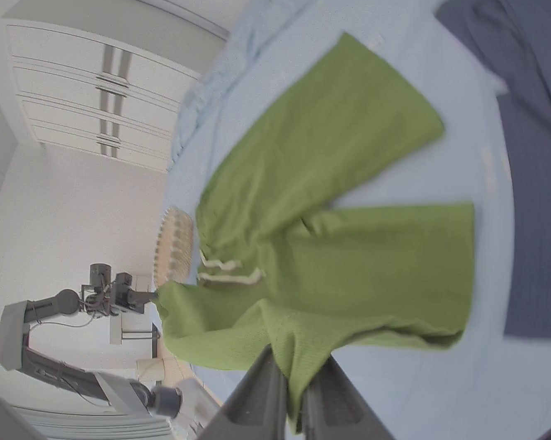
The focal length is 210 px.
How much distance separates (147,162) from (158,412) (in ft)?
8.13

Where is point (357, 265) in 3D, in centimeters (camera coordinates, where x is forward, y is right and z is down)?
(18.8, 7.6, 4.2)

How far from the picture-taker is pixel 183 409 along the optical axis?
39.0 cm

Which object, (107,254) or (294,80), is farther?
(107,254)

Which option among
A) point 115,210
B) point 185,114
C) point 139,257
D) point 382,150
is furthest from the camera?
point 139,257

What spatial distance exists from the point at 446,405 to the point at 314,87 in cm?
40.4

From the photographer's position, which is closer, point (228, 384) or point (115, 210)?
point (228, 384)

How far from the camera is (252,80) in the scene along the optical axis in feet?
1.77

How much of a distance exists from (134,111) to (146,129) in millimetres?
235

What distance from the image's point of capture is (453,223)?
135 millimetres

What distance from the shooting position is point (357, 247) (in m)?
0.19

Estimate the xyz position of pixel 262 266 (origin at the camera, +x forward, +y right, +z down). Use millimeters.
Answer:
(285, -18, 62)

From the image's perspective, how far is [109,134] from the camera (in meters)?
1.69

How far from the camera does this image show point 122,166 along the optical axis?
7.447 feet

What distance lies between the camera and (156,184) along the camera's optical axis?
2545 millimetres

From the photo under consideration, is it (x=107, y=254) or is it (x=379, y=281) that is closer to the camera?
(x=379, y=281)

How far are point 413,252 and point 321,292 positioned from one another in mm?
100

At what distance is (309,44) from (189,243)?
573 millimetres

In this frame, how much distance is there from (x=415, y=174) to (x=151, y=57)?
1.56 metres

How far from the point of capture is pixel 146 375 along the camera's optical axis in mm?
2469

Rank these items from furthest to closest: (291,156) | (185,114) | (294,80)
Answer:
(185,114)
(294,80)
(291,156)

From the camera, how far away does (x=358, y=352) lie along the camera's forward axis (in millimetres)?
178

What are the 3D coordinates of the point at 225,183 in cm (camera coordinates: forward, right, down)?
(45.6, -10.7, -7.8)
